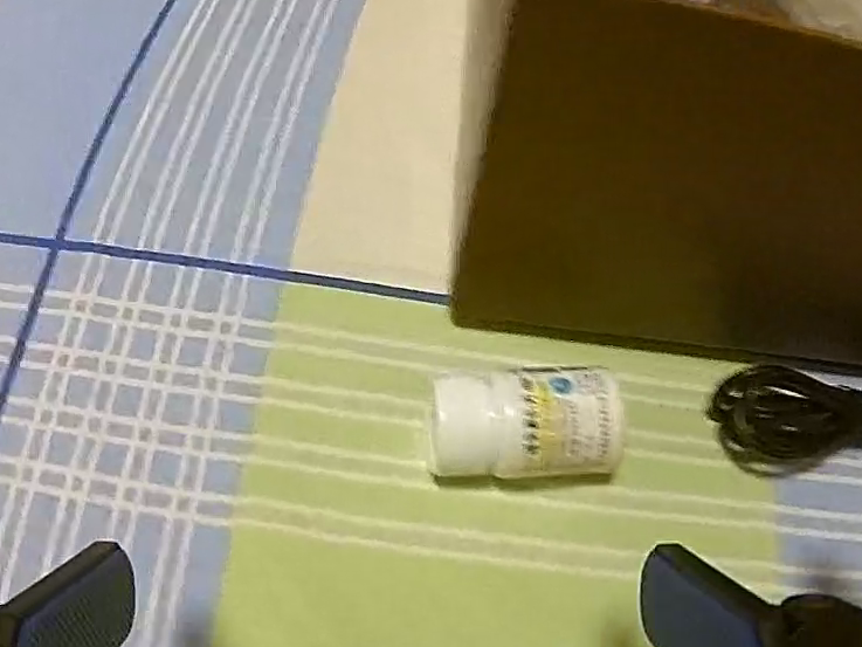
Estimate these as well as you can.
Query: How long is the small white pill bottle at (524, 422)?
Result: 1.9 in.
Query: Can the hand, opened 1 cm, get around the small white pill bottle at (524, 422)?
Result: No.
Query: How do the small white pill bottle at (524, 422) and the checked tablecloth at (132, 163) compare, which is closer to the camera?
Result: The small white pill bottle.
